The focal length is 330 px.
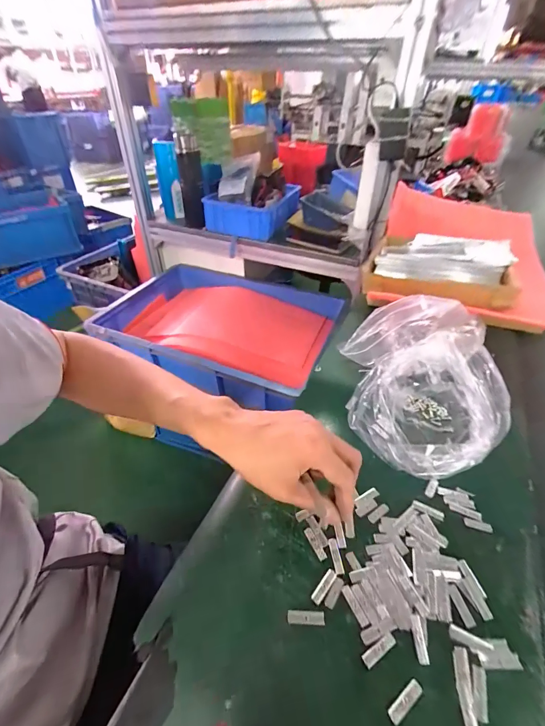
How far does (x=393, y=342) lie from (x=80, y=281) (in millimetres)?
1152

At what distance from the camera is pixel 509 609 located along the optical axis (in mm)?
279

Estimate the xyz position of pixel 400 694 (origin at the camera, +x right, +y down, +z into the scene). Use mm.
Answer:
(94, 244, 241)

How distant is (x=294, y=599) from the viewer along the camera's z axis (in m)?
0.286

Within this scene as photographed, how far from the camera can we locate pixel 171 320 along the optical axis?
36.93 inches

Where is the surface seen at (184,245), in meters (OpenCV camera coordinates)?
(-0.273, -0.365, 1.025)

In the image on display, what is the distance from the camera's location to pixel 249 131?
2.285 metres

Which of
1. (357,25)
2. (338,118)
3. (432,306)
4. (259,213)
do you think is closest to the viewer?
(432,306)

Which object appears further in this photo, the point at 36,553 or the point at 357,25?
the point at 357,25

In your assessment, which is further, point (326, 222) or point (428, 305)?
point (326, 222)

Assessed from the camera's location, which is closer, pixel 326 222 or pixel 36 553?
pixel 36 553

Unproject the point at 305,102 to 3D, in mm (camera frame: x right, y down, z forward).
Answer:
(211, -1677, 2118)

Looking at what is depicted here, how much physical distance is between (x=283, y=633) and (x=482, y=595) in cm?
17.5

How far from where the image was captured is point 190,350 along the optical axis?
79.1cm

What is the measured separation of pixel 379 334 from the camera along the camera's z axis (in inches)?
19.27

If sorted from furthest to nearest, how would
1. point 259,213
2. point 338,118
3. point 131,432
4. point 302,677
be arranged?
point 338,118
point 131,432
point 259,213
point 302,677

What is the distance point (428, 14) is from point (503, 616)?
2.605ft

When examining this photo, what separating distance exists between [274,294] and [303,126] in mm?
2019

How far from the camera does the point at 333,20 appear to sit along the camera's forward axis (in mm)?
513

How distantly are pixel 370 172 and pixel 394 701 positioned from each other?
79.1 cm

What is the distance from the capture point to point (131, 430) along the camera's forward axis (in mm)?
1208

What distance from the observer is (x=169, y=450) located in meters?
1.262

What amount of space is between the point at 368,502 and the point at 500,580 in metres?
0.125
